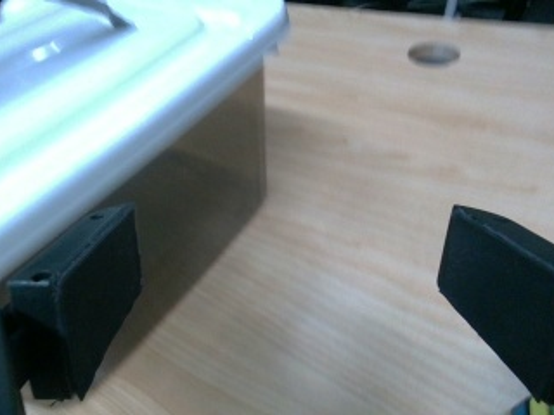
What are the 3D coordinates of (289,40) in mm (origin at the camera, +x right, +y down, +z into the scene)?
(15, -199, 450)

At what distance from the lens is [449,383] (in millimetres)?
187

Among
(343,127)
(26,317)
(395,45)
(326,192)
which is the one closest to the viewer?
(26,317)

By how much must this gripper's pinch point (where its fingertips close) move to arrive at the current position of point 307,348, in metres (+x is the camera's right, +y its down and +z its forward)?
(0.015, 0.069, 0.091)

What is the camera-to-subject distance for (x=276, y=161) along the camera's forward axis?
1.009ft

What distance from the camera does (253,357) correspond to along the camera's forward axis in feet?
0.664

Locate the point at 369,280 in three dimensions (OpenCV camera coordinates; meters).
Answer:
(0.055, 0.044, 0.227)

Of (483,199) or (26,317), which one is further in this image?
(483,199)

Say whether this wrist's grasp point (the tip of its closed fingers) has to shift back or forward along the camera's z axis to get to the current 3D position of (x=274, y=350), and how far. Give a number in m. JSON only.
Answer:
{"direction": "forward", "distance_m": 0.092}

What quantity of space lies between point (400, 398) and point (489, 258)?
131 millimetres

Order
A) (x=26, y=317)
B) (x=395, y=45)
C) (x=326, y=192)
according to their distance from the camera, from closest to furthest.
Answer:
(x=26, y=317), (x=326, y=192), (x=395, y=45)

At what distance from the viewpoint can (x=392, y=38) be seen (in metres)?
0.426

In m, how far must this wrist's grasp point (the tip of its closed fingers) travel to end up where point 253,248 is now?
0.141

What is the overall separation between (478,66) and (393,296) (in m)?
0.271

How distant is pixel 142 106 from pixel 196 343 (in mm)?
133

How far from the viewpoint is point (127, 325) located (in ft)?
0.723

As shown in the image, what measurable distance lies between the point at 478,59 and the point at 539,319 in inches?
14.92

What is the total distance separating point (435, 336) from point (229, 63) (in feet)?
0.572

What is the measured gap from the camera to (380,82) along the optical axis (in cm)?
37.0

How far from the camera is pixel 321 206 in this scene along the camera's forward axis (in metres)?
0.270

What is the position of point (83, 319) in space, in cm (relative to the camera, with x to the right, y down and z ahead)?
(-3.5, 2.1, 6.7)

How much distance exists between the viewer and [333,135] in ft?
1.058

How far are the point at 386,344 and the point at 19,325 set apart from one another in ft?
0.594

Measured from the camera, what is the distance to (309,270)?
0.236m

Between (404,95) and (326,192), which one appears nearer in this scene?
(326,192)

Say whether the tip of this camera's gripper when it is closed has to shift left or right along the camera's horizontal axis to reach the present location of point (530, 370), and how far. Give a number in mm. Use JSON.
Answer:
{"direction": "right", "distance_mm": 46}

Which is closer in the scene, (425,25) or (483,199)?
(483,199)
